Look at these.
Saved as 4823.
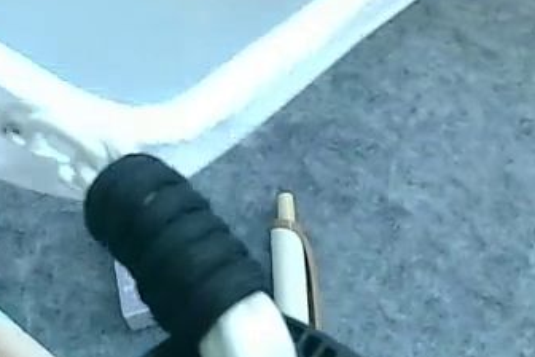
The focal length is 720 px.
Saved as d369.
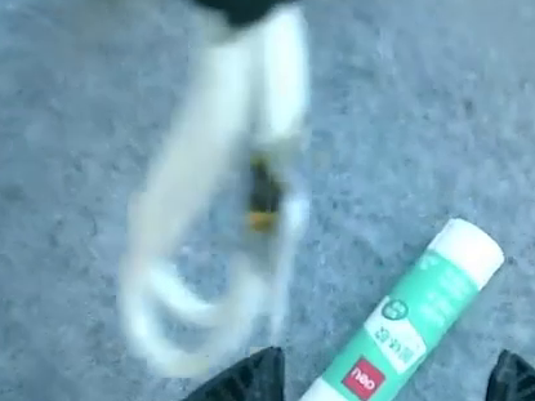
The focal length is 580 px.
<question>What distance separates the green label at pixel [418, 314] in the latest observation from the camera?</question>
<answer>159 millimeters</answer>
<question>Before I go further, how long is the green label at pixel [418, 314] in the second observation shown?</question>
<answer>47 millimeters</answer>
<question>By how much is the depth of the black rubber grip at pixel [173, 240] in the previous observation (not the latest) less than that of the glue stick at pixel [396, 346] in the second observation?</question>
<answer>48 millimeters</answer>
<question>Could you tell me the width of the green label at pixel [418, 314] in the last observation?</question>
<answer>19 millimeters</answer>
